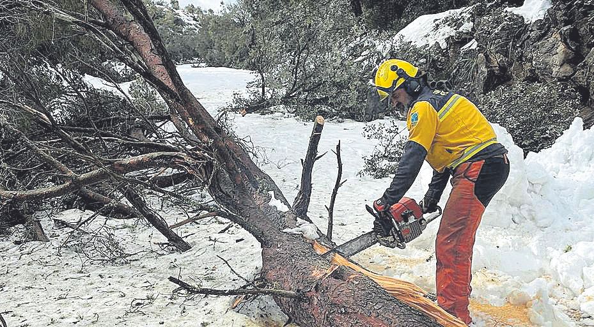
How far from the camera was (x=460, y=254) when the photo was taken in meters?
2.60

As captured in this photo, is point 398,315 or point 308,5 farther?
point 308,5

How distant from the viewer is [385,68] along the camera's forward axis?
2.76 meters

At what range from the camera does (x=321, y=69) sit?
380 inches

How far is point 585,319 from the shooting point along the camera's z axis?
2.59 metres

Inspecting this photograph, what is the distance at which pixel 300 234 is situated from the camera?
282cm

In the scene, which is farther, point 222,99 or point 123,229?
point 222,99

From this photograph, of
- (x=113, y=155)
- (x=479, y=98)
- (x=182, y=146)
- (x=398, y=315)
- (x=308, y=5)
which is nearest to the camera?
(x=398, y=315)

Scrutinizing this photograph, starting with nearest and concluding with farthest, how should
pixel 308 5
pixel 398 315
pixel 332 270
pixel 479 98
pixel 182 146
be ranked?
1. pixel 398 315
2. pixel 332 270
3. pixel 182 146
4. pixel 479 98
5. pixel 308 5

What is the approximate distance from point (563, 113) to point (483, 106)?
1.17 metres

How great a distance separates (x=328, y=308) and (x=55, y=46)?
5.00 meters

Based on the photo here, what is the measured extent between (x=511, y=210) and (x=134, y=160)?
335 cm

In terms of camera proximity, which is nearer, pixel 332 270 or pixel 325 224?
pixel 332 270

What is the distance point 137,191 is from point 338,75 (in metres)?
6.86

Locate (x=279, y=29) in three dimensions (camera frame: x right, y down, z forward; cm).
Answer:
(-48, -361, 1090)

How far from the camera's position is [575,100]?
20.1 feet

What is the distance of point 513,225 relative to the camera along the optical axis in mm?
3742

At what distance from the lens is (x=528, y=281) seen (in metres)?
3.06

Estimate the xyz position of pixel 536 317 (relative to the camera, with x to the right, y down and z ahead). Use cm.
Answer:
(149, 96, 251)

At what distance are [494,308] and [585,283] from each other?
73 centimetres

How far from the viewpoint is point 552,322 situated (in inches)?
98.3

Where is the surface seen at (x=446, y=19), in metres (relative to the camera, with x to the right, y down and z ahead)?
(3.92, -3.78, 10.59)

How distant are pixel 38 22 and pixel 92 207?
84.5 inches
